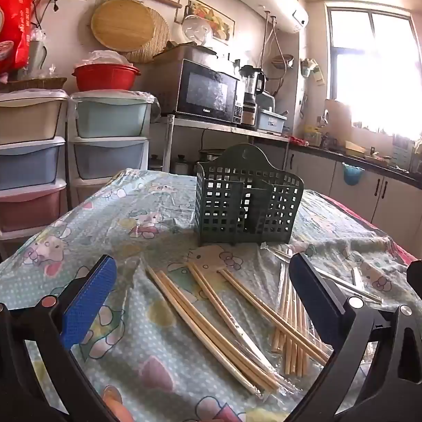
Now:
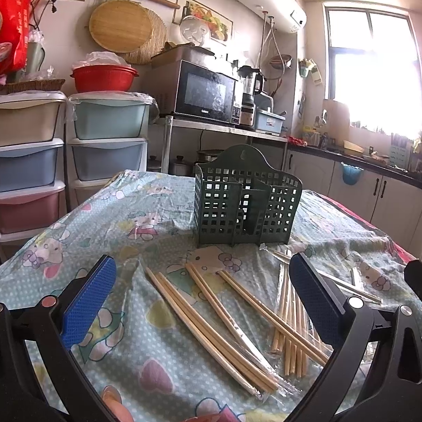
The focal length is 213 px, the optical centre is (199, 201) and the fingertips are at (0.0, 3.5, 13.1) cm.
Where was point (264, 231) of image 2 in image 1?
[265, 230]
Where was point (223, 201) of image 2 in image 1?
[225, 200]
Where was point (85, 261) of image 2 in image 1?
[87, 259]
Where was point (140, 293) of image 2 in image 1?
[141, 291]
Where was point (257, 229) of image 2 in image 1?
[258, 229]
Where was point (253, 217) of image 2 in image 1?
[255, 216]
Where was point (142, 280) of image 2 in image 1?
[143, 278]
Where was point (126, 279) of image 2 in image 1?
[128, 277]
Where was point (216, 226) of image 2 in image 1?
[218, 225]
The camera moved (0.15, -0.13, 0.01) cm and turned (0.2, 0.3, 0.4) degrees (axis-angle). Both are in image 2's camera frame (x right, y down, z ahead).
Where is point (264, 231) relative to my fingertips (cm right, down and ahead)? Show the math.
Same point in image 1: (265, 230)
Lens distortion: small
With the camera's turn undone = (265, 230) rotated by (-0.2, -0.3, -0.4) degrees = (264, 230)
Shift in y = 230 - 231 = -1 px, too small to triangulate
Estimated depth ≈ 35.3 cm
Right of the camera ≈ 11.2 cm
Down from the camera ≈ 5.3 cm
Offset = (right, down, depth) - fingertips = (11.2, 5.3, 35.3) - (0.0, 3.5, 13.1) = (11.2, 1.8, 22.2) cm
Is that point where the fingertips would close? no
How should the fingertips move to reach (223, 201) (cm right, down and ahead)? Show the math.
Same point in image 1: (225, 200)
Lens distortion: small
With the camera's turn undone = (225, 200) rotated by (-0.2, -0.3, -0.4) degrees = (224, 201)
Shift in x = 224 - 223 = 1 px, too small to triangulate
Estimated depth ≈ 32.0 cm
Right of the camera = (x - centre x) · depth / focal length = (223 - 199) · 32.0 / 213 = 3.6 cm
Down from the camera = (y - centre y) · depth / focal length = (201 - 201) · 32.0 / 213 = 0.0 cm
Offset = (right, down, depth) - fingertips = (3.6, 0.0, 32.0) - (0.0, 3.5, 13.1) = (3.6, -3.5, 18.9) cm
Is that point where the fingertips would close? no
